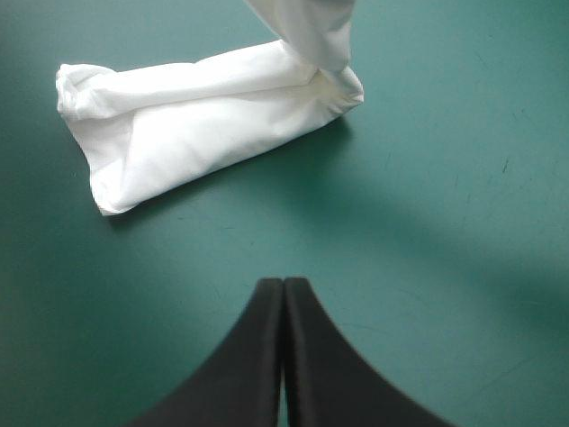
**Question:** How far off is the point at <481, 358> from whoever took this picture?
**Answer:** I'd estimate 0.360 meters.

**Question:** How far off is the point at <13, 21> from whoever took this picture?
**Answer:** I'd estimate 0.507 meters.

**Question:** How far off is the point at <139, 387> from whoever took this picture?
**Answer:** I'd estimate 0.346 meters.

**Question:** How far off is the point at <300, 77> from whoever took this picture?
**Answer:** I'd estimate 0.434 meters.

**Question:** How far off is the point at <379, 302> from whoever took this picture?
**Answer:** I'd estimate 0.377 meters.

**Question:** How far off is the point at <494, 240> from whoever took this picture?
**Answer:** I'd estimate 0.403 meters.

